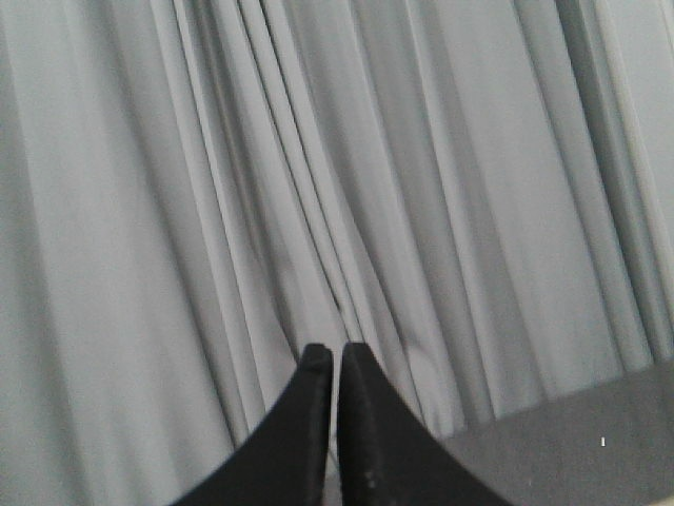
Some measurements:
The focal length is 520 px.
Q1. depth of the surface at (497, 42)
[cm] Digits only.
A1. 85.2

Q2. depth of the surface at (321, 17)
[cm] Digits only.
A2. 78.9

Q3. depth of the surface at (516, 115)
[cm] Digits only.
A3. 85.5

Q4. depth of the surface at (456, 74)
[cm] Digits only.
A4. 87.5

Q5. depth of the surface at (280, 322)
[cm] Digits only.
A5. 75.3

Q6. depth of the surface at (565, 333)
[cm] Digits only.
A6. 85.2

